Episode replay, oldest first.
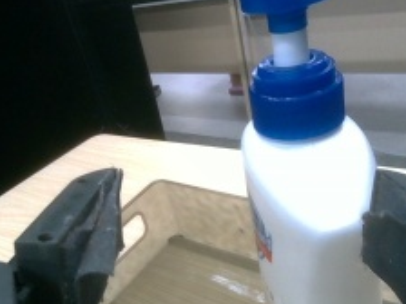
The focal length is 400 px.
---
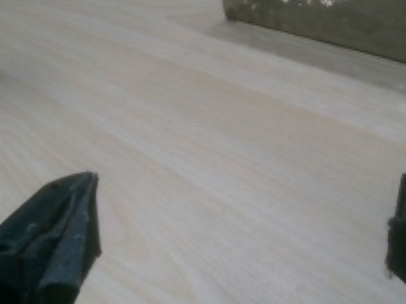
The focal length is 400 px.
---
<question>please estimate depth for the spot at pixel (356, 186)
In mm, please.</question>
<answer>191 millimeters</answer>
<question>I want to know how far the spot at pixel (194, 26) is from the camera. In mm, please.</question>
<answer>343 millimeters</answer>
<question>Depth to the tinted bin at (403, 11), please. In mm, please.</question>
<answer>222 millimeters</answer>
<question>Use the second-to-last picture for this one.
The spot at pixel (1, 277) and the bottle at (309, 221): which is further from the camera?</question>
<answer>the bottle at (309, 221)</answer>
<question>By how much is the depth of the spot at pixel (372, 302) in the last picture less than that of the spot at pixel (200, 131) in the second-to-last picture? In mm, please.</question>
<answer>1937 millimeters</answer>
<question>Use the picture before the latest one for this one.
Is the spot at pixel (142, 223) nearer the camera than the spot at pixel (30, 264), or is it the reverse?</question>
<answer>the spot at pixel (30, 264)</answer>
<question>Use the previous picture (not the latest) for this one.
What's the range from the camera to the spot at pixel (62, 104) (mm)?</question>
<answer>1549 millimeters</answer>
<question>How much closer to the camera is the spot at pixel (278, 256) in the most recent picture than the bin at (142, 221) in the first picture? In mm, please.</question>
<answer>248 millimeters</answer>
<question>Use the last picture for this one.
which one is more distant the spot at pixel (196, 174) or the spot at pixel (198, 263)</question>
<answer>the spot at pixel (196, 174)</answer>
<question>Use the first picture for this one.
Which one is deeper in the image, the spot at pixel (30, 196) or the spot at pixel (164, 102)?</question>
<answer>the spot at pixel (164, 102)</answer>
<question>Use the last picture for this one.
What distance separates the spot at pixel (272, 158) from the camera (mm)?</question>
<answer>216 millimeters</answer>
